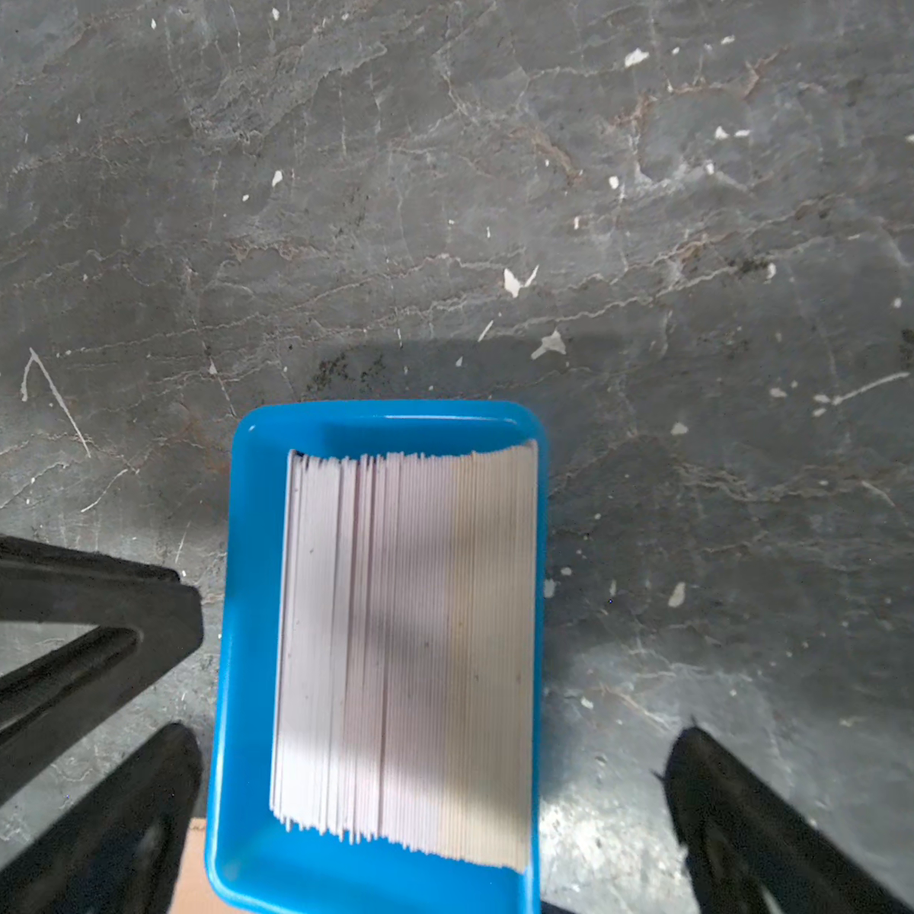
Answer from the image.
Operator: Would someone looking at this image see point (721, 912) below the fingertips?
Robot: Yes
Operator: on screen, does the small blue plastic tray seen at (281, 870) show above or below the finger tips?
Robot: Below
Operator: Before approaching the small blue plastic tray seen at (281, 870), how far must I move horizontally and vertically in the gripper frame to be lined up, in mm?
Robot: Left: 44 mm; down: 67 mm
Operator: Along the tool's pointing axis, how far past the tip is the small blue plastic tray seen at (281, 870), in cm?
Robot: 1.4 cm
